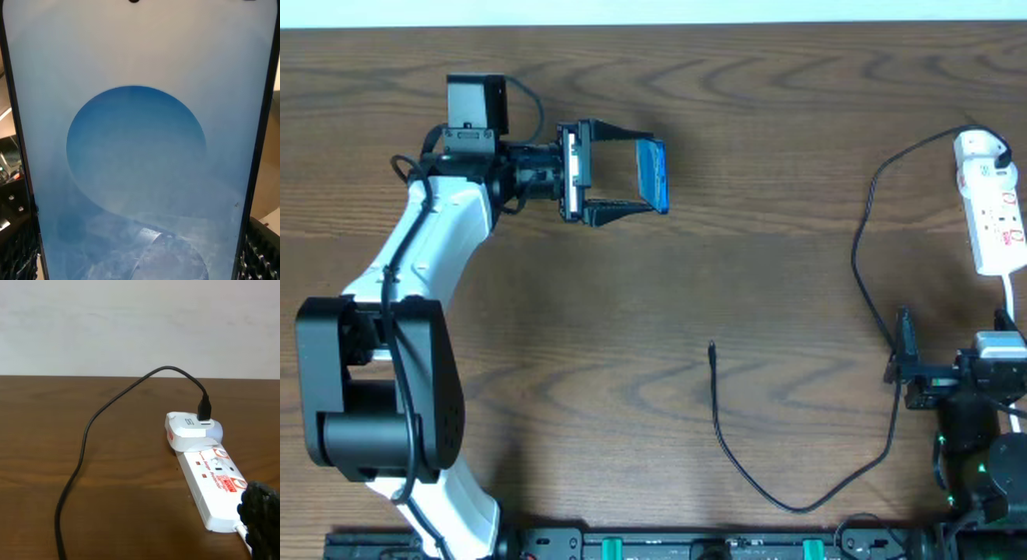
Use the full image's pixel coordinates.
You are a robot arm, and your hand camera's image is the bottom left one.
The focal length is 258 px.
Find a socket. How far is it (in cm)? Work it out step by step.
Location: (216, 485)
Opposite edges: (193, 496), (242, 477)
Size in pixels = √((242 − 193)² + (496 − 477)²) = 53 px
True size ≈ 6.4 cm
Depth = focal length × true size ÷ size in pixels = 258 × 6.4 ÷ 53 = 31.2 cm
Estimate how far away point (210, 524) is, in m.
0.262
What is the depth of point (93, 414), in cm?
46.8
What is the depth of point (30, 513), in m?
0.284
